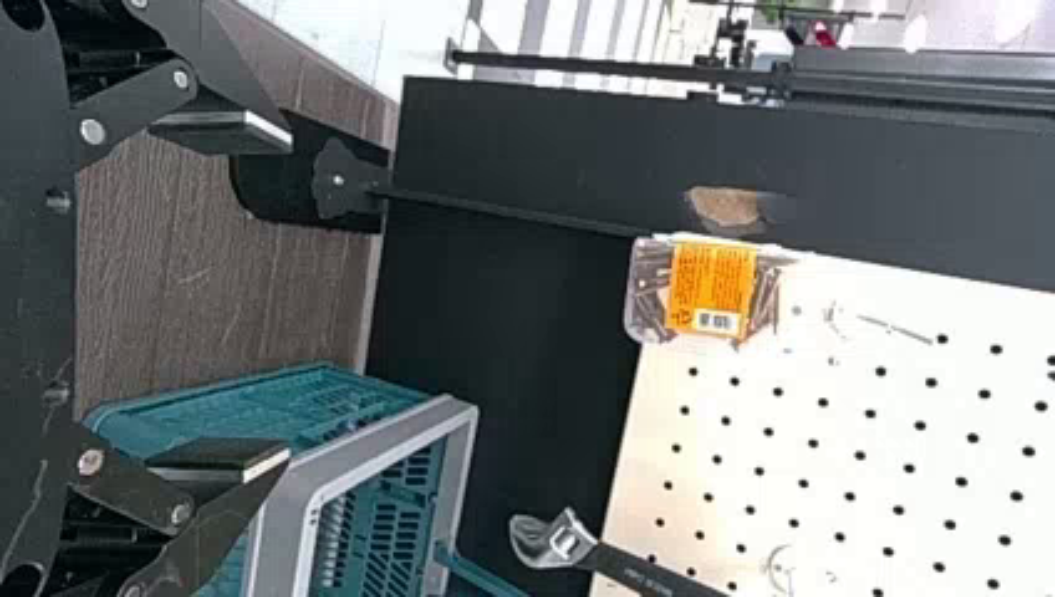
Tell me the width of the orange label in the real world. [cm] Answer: Around 4.2 cm across.
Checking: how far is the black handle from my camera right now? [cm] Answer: 32.0 cm.
